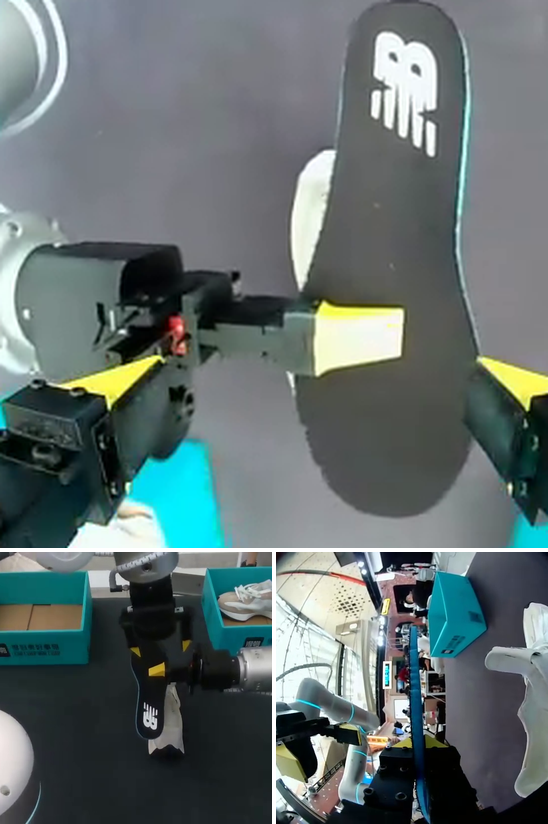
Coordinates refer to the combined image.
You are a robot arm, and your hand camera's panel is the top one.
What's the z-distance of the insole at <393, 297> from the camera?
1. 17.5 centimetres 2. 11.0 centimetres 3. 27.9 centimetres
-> 1
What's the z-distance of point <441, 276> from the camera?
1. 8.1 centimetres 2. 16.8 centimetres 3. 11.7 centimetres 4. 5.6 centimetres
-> 2
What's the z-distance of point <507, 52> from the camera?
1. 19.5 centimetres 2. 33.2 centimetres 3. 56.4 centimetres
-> 2
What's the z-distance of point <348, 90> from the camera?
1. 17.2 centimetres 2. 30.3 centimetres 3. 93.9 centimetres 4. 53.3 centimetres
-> 1
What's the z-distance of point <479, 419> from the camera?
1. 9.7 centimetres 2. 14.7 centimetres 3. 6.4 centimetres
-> 1
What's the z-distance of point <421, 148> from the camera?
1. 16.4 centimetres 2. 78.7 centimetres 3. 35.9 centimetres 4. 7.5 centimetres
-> 1
